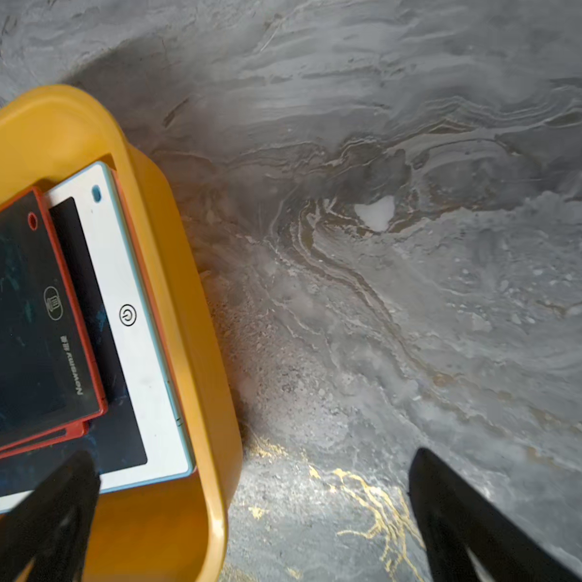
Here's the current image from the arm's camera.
Q1. Is the gripper's aim off the shallow yellow plastic storage box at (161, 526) by no more than 5 centimetres?
A1. no

Q2. Whether the tablet at (135, 441) is to the gripper's right.
A2. no

Q3. In the approach direction, what's the distance between the fingertips and the shallow yellow plastic storage box, in cm? Don't use digits.
A3. five centimetres

Q4. How much approach distance remains between the fingertips and the tablet at (135, 441), in cm? Don't use digits.
A4. seven centimetres

